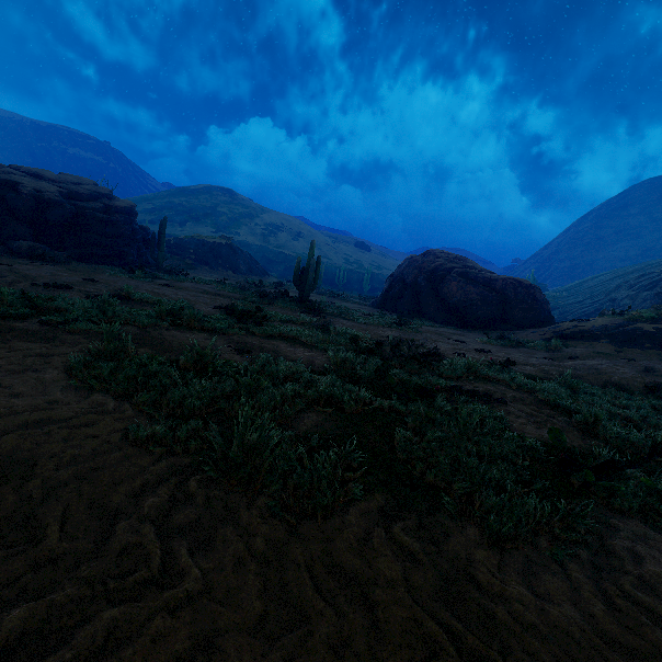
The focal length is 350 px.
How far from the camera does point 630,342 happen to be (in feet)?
45.2

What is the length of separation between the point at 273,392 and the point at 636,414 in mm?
6622

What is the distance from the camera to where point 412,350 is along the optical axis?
7.31 metres

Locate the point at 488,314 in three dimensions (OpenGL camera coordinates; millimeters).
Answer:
(8562, 931, -18969)

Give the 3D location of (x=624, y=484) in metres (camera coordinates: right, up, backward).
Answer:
(2.82, -1.48, -3.33)

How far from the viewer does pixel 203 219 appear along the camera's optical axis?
68630 millimetres

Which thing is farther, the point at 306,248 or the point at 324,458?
the point at 306,248

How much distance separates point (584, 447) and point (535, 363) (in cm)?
715

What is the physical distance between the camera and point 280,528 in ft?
6.82

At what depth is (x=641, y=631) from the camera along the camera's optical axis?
180cm

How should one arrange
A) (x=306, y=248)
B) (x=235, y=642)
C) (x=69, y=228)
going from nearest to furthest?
1. (x=235, y=642)
2. (x=69, y=228)
3. (x=306, y=248)

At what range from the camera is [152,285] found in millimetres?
13361

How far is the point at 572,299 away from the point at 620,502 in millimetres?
52172

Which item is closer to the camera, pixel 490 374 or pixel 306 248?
pixel 490 374

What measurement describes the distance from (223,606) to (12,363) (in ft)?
12.9

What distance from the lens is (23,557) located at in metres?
1.63

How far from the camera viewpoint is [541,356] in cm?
1256

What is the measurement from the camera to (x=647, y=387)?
8225 mm

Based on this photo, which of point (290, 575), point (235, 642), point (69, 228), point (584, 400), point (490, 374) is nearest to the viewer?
point (235, 642)

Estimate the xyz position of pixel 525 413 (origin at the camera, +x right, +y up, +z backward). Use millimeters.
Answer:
(3066, -1301, -5485)

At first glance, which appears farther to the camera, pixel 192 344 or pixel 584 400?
pixel 584 400

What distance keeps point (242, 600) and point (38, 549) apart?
100 centimetres

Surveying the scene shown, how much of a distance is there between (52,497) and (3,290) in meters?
6.14
